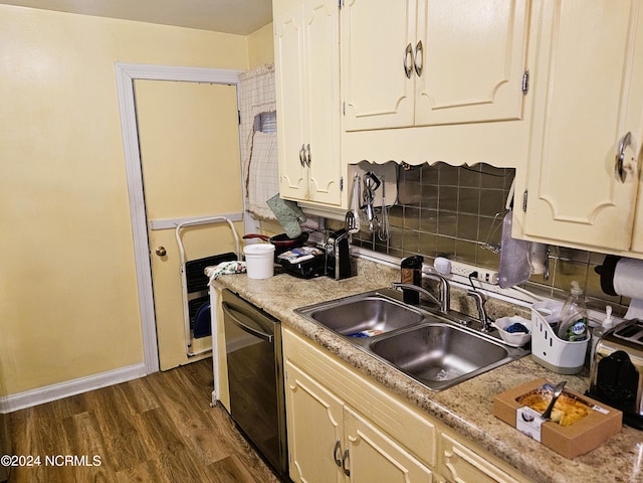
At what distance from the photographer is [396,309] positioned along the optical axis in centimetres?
194

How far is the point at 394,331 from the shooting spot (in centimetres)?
166

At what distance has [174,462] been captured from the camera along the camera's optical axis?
230cm

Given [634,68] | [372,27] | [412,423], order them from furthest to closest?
[372,27], [412,423], [634,68]

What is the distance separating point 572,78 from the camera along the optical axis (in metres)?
1.11

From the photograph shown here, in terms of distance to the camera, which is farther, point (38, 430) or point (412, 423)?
point (38, 430)

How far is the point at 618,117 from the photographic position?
1.03 m

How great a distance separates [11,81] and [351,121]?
1998 millimetres

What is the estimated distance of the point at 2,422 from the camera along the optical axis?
2514mm

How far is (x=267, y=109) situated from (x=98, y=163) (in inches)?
43.0

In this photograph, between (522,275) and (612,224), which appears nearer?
(612,224)

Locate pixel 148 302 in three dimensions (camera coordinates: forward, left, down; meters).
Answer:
(3.07, 1.17, 0.41)

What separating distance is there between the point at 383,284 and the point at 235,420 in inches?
44.5

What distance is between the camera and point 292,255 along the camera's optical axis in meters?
2.37

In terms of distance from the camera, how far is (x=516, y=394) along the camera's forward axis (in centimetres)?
113

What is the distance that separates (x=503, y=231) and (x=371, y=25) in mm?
879

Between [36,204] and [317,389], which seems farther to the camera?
[36,204]

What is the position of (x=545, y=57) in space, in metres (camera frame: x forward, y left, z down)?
(1.15, -0.57, -0.47)

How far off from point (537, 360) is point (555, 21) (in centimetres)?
95

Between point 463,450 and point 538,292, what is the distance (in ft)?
2.28

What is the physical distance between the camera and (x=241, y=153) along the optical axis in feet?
10.7

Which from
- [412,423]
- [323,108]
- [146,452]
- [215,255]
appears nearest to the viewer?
[412,423]

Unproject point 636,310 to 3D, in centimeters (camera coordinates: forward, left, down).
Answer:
(125, -87, 19)
